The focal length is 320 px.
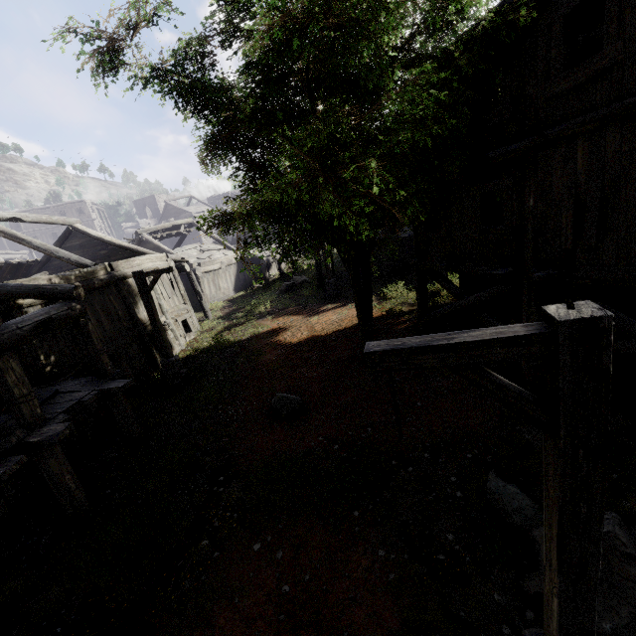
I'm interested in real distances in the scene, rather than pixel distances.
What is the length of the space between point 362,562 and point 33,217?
19599 mm

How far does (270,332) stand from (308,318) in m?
2.27

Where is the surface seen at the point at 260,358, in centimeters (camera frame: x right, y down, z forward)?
(-249, 175, 1384)

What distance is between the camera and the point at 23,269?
1717 centimetres

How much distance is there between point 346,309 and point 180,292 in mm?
9504

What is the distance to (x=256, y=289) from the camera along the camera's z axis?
26344 millimetres

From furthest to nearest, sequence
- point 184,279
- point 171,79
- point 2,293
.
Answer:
1. point 184,279
2. point 2,293
3. point 171,79

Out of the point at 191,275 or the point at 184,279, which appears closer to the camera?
the point at 191,275

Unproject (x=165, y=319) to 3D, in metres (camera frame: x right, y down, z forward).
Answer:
(-7.79, 0.08, 16.23)

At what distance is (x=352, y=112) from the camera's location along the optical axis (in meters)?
5.16

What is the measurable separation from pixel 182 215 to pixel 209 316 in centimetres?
3561

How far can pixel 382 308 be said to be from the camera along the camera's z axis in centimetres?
1655

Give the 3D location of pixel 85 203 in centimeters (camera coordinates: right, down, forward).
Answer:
(-3455, -1709, 4734)

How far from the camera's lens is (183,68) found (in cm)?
771

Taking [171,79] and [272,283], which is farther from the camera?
[272,283]

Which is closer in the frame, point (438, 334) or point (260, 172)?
point (438, 334)

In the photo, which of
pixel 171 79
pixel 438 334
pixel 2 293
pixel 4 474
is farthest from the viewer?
pixel 2 293

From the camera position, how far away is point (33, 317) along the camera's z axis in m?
7.37

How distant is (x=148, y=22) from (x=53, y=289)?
265 inches

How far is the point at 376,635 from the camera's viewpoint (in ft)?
14.9

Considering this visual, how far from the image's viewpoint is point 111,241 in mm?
17328

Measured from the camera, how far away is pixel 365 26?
4445 mm

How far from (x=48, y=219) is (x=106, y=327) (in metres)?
8.31
